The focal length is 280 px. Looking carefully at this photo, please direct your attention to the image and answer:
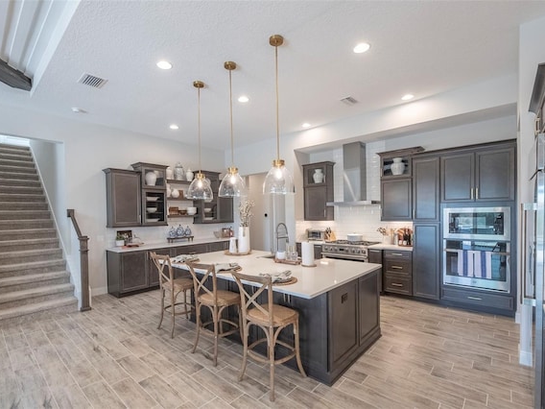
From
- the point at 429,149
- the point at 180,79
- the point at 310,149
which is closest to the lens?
the point at 180,79

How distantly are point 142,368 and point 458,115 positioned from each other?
489 cm

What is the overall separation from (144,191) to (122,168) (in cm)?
64

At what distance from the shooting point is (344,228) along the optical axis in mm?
5872

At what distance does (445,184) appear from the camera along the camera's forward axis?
14.2 feet

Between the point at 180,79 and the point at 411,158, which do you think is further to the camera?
the point at 411,158

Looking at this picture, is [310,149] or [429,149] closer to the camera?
[429,149]

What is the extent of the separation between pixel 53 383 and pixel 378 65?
447 cm

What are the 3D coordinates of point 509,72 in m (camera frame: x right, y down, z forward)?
(2.82, -1.57, 3.48)

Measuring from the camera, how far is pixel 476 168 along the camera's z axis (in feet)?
13.4

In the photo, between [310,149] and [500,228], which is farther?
[310,149]

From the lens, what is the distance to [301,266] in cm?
317

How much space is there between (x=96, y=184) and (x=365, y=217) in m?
5.11

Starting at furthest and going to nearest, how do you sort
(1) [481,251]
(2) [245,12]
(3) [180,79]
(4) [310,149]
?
(4) [310,149]
(1) [481,251]
(3) [180,79]
(2) [245,12]

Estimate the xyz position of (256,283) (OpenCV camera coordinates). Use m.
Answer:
(-0.13, 0.65, 2.32)

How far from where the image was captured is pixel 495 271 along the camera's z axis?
13.0 feet

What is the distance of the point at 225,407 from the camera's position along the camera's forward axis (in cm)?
213

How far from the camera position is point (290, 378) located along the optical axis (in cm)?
250

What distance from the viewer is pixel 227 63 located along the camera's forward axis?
9.98 feet

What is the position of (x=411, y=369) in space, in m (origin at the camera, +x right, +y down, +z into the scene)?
(1.27, 1.51, 2.65)

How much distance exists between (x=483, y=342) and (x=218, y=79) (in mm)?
4238

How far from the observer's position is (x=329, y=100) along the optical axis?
4188mm

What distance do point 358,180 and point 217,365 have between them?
3.93m
